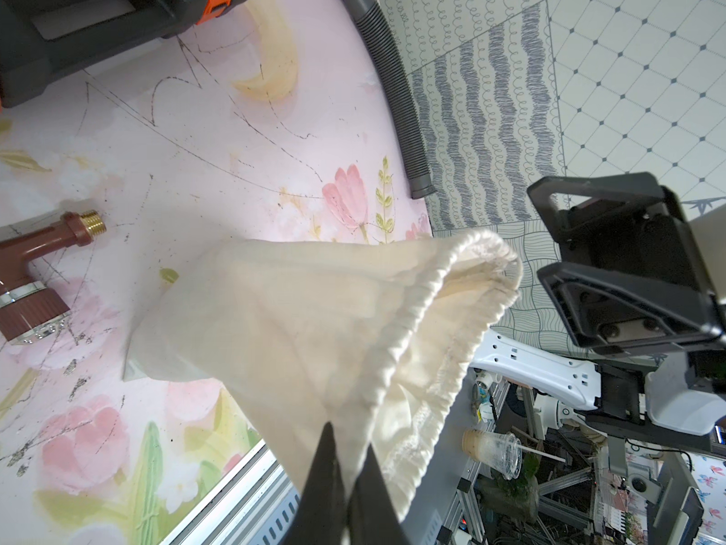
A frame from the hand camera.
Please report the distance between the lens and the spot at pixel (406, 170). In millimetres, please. approx. 656 millimetres
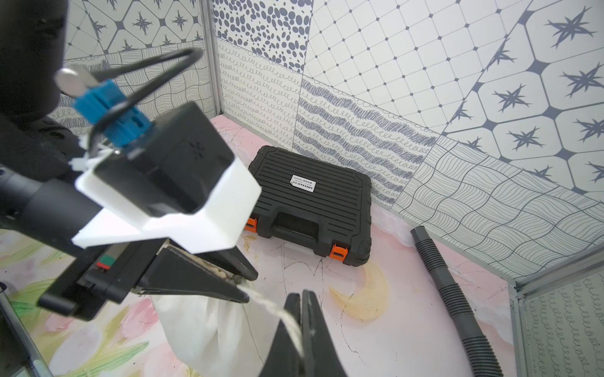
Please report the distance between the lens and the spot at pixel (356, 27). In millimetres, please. approx. 508 millimetres
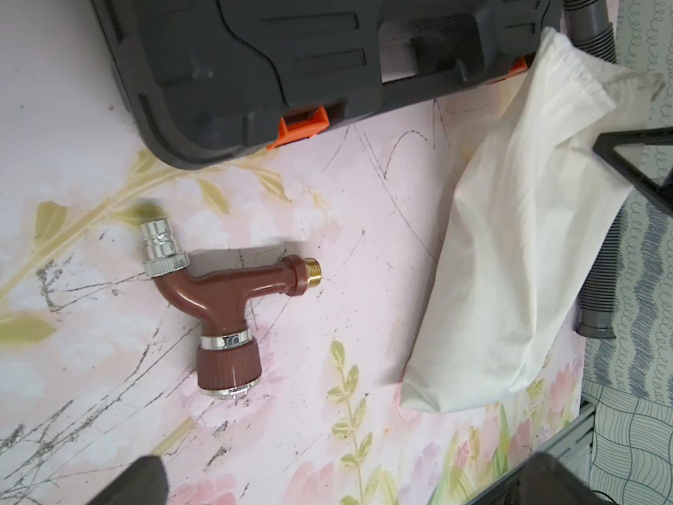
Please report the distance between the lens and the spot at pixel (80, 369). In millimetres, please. approx. 215 millimetres
